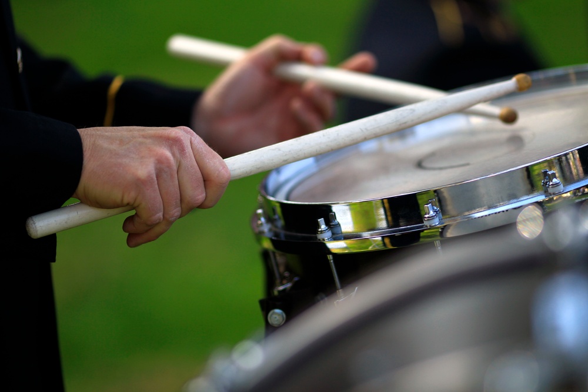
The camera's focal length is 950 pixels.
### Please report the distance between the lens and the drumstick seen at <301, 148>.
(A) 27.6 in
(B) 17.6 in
(A) 27.6 in

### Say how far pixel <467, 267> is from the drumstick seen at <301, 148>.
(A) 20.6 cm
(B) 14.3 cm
(A) 20.6 cm

